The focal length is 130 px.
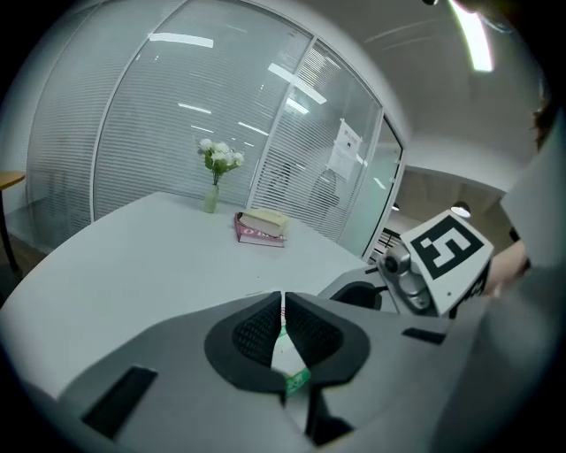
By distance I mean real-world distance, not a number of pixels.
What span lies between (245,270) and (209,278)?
0.082 m

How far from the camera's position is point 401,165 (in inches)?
65.29

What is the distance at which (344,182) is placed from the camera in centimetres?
121.0

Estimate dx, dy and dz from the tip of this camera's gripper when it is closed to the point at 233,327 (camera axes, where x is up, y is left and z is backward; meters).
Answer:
(0.007, 0.031, 0.059)

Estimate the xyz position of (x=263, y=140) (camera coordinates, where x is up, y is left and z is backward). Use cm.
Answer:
(55.8, 12.1, -76.3)

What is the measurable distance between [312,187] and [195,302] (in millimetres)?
1061

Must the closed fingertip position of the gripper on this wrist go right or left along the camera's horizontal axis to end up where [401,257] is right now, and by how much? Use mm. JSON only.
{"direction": "right", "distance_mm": 102}

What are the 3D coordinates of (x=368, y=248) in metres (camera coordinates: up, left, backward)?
(-0.353, -1.431, -2.003)

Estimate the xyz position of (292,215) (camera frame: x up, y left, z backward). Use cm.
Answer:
(9.4, -7.5, -106.1)

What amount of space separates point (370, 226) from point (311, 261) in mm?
1875

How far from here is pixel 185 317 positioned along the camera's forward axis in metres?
0.053

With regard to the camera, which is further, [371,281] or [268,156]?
[268,156]

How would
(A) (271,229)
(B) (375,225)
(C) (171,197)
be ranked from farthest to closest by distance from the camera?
(B) (375,225), (C) (171,197), (A) (271,229)

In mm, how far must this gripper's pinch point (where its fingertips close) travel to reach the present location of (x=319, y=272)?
294

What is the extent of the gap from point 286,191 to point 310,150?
1.229 ft

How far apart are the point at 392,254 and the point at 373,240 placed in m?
2.322

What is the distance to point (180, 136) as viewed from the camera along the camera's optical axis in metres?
0.555

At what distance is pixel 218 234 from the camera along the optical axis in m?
0.393

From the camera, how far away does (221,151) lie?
0.429 meters

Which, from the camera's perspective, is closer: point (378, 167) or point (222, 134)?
point (222, 134)

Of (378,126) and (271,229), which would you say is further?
(378,126)

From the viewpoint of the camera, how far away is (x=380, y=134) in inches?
50.53

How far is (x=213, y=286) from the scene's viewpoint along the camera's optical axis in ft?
0.675

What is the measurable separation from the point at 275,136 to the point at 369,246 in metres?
2.132

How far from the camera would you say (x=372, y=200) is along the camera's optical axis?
1627mm

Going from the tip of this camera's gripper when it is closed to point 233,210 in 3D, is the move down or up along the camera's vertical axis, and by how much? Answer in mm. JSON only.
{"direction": "up", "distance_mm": 151}

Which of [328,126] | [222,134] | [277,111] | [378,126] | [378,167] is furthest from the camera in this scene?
[378,167]
